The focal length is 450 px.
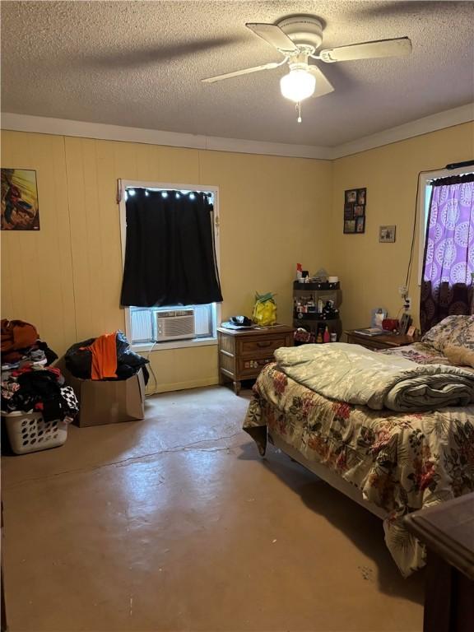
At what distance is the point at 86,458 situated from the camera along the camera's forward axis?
3.17 meters

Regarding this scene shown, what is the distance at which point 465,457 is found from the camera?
6.42 feet

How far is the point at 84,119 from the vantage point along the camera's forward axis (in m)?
3.86

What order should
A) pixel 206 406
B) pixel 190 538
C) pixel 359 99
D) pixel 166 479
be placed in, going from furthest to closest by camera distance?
pixel 206 406, pixel 359 99, pixel 166 479, pixel 190 538

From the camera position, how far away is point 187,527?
2.39 m

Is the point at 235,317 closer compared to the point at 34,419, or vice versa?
the point at 34,419

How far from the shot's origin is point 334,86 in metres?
3.13

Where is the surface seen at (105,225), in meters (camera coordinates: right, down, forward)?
(-1.23, -0.85, 4.18)

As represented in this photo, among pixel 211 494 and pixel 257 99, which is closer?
pixel 211 494

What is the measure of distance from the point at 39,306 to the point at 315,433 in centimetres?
277

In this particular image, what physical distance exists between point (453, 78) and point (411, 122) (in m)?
1.07

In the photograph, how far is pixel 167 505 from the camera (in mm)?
2596

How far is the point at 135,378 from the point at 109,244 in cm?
132

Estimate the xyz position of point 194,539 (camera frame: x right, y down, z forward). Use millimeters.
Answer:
(-217, 1145, 2295)

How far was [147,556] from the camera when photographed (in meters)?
2.17

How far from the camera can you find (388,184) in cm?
445

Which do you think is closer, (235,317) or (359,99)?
(359,99)

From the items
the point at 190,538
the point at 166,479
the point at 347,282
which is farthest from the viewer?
the point at 347,282

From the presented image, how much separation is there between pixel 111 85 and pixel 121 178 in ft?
3.90

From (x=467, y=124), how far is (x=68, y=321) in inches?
150

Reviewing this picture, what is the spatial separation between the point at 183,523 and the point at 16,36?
2729 millimetres

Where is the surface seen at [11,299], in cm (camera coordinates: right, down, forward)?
(-194, -15, 387)

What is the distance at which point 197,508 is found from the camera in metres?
2.56
